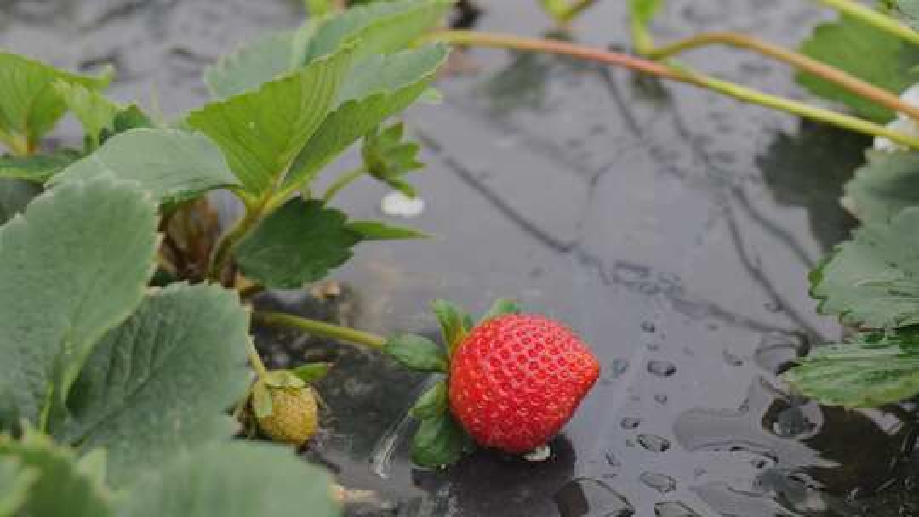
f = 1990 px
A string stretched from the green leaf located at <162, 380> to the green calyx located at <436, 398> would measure 0.083 meters.
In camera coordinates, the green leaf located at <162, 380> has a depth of 0.424 meters.
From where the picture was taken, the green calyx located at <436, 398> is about 0.484 meters away.
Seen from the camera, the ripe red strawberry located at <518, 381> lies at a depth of 0.479 meters.
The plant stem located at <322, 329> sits 0.520 meters from the camera.
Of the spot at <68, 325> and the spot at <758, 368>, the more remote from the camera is the spot at <758, 368>.
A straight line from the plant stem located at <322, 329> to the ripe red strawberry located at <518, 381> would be 0.066 meters long.
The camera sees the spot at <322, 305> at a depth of 0.553 meters.
